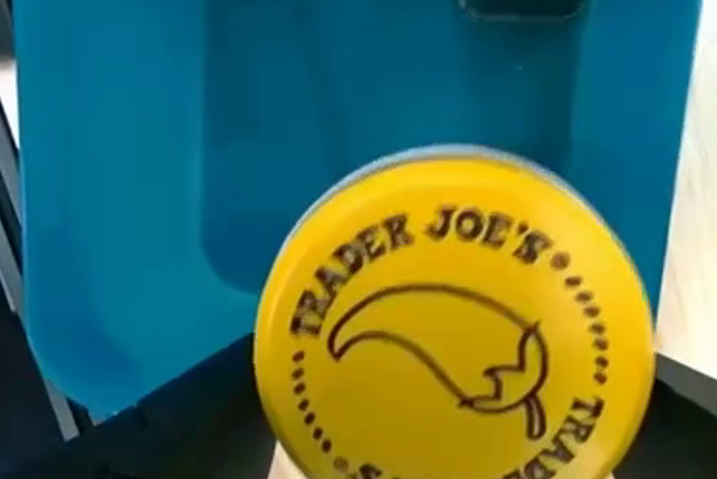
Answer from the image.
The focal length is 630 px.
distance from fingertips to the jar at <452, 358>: 3.7 centimeters
